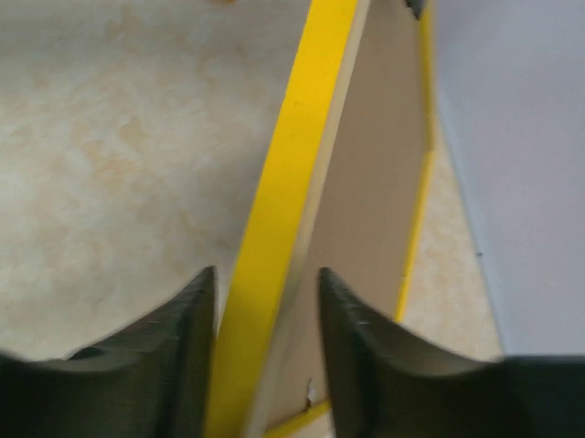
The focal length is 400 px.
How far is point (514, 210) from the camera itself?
590 millimetres

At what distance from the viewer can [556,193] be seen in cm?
53.7

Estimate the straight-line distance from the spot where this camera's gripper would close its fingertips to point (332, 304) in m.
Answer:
0.045

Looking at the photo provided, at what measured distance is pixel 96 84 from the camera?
1.289 feet

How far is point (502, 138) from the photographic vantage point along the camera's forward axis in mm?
578

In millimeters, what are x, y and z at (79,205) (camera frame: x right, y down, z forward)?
(-205, -13, 374)

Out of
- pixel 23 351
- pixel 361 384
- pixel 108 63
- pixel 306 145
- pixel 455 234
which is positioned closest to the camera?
pixel 361 384

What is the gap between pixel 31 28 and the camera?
37.1 cm

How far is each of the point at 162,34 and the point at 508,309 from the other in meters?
0.636

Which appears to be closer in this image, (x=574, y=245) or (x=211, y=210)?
(x=211, y=210)

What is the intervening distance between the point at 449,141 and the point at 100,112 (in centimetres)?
50.8

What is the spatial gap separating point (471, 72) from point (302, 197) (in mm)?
558

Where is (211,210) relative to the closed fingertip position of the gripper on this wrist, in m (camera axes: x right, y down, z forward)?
(-0.080, -0.031, 0.283)

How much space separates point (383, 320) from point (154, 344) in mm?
52

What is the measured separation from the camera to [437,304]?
0.585 m

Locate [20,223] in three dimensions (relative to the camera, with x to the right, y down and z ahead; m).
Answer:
(-0.248, 0.004, 0.349)

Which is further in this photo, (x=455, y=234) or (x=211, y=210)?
(x=455, y=234)

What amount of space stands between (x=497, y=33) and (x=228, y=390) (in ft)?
1.977

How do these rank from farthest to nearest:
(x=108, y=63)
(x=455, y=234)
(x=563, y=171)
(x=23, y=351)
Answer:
(x=455, y=234), (x=563, y=171), (x=108, y=63), (x=23, y=351)

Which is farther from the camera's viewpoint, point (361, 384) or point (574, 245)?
point (574, 245)

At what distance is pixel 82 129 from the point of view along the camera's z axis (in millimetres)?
383

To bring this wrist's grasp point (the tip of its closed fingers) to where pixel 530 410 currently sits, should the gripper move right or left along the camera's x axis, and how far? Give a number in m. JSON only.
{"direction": "right", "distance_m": 0.028}

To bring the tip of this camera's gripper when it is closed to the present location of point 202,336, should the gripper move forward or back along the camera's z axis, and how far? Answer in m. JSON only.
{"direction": "back", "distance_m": 0.045}

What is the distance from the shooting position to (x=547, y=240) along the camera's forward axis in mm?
562

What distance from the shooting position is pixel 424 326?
569mm

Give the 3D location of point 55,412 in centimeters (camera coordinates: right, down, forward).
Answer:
(-2.4, 2.0, 3.9)

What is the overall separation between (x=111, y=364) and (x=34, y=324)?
356 millimetres
